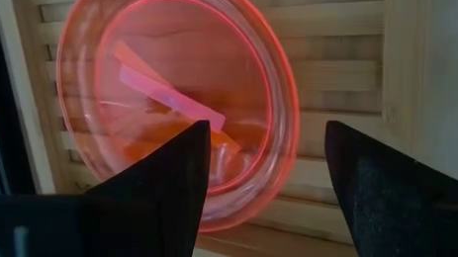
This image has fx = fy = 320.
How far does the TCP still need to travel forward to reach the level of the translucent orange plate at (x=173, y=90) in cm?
7.5 centimetres
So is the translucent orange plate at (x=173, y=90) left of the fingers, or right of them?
left
